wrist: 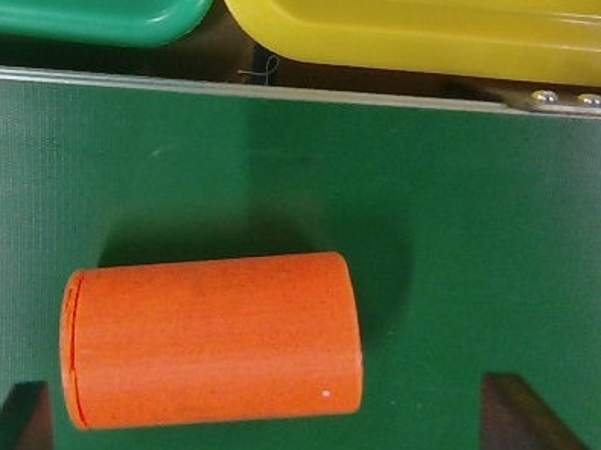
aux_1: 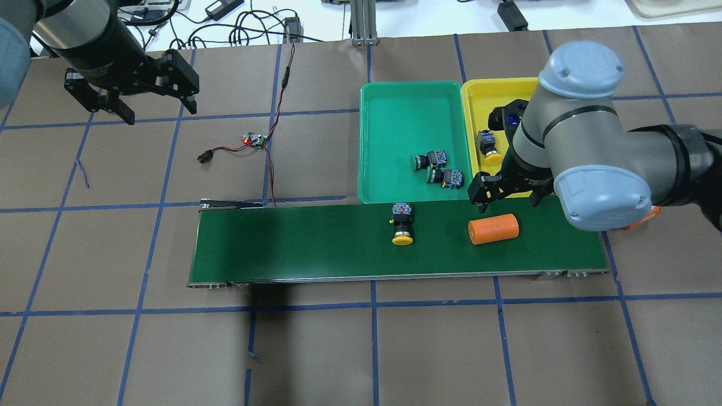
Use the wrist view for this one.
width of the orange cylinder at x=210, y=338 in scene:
44 mm
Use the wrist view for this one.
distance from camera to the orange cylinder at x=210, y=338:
189 mm
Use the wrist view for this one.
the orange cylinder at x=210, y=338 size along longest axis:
81 mm
